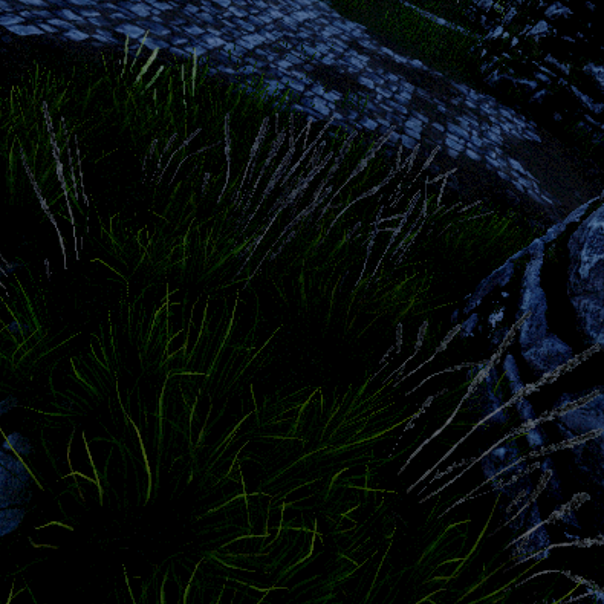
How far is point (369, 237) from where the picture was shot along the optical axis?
13.0 feet

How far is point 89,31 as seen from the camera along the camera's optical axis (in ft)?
16.1

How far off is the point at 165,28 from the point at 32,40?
222 cm

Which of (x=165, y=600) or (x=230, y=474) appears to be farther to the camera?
(x=230, y=474)

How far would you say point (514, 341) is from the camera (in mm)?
3367

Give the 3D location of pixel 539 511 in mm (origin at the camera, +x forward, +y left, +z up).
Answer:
(2835, -1215, -1060)

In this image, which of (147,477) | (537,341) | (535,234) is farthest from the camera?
(535,234)

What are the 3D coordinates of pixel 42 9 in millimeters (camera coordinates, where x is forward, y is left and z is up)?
(4739, 2832, 3181)

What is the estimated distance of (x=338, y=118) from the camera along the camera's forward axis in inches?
245

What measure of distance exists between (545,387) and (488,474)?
610 mm

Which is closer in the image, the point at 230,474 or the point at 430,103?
the point at 230,474

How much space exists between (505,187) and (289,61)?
3611 mm

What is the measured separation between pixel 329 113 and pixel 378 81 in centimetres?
246

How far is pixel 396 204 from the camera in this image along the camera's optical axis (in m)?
5.26

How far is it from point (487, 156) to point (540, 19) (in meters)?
5.37

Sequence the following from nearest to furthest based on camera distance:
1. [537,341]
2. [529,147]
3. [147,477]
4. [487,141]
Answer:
[147,477]
[537,341]
[487,141]
[529,147]

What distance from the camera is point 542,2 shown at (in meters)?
10.5

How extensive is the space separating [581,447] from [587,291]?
2.79 feet

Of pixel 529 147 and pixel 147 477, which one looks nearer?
pixel 147 477

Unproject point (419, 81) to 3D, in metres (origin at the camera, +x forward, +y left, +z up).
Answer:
(8.94, -2.19, 4.16)

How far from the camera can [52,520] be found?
2.05 metres

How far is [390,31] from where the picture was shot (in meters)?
11.4

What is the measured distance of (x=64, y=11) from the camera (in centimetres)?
499
